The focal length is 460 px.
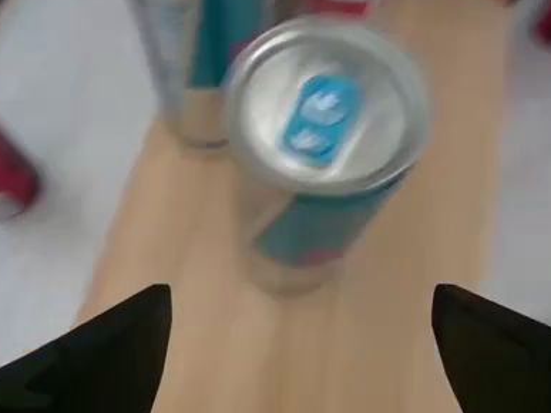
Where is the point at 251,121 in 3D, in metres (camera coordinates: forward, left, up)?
(0.113, 0.006, 0.020)

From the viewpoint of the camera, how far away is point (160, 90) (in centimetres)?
21.9

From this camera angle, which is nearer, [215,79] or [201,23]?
[201,23]

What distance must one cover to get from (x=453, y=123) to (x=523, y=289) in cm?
19.5

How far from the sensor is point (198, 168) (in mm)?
251

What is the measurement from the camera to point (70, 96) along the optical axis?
431 millimetres

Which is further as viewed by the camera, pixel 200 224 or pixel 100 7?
pixel 100 7

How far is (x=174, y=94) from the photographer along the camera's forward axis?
21.3cm

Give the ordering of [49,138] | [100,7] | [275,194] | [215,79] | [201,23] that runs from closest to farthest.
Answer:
1. [275,194]
2. [201,23]
3. [215,79]
4. [49,138]
5. [100,7]

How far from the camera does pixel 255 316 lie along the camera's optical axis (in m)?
0.23

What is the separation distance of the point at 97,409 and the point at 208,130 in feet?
0.61

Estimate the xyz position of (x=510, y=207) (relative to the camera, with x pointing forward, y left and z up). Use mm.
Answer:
(416, -207, -1)

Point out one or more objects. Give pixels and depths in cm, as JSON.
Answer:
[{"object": "blue-and-silver can", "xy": [323, 147], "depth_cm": 11.0}]

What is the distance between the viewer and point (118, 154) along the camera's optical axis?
1.351 ft

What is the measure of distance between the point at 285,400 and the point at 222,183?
0.376 ft

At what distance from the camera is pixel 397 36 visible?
29.4 cm

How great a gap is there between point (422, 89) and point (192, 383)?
16.5 cm

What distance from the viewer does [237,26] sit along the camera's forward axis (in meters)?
0.17
